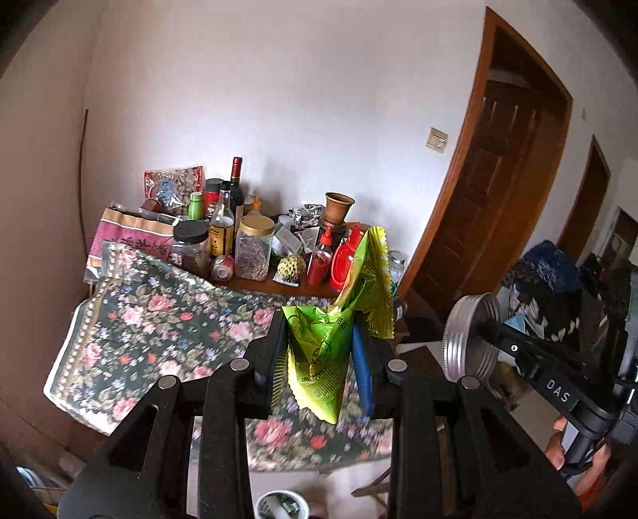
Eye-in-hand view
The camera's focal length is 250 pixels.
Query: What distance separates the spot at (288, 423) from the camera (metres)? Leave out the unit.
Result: 0.339
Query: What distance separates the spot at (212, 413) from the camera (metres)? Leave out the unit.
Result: 0.051
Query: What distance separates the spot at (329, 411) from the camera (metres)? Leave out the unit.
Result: 0.100
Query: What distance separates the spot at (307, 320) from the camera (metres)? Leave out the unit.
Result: 0.113
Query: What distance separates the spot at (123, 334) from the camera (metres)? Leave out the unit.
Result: 0.369
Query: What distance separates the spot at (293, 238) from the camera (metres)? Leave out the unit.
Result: 0.761
